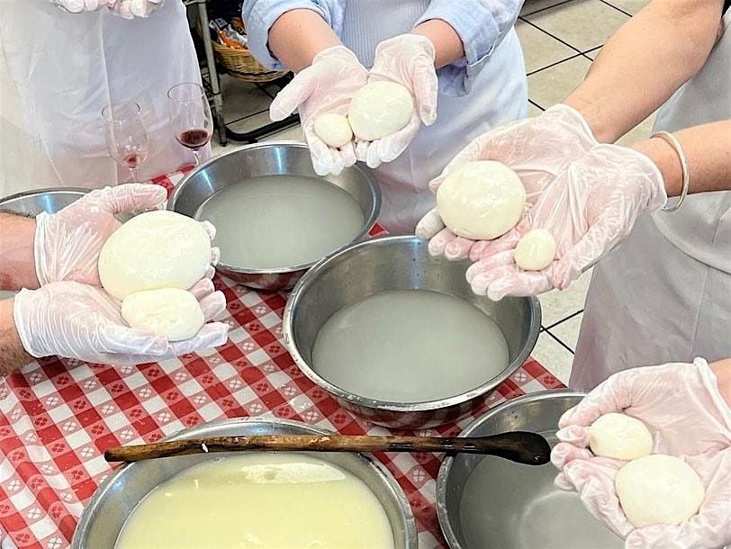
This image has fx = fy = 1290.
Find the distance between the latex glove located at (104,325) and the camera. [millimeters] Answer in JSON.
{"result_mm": 1325}
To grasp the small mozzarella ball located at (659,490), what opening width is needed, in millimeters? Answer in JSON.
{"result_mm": 82}
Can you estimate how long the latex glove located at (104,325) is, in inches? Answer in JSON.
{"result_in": 8.6}
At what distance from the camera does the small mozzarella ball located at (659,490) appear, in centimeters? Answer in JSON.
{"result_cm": 116.9}
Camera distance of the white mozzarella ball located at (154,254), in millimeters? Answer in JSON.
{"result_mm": 1402}
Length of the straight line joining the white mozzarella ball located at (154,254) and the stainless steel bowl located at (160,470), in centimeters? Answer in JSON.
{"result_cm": 23.3}
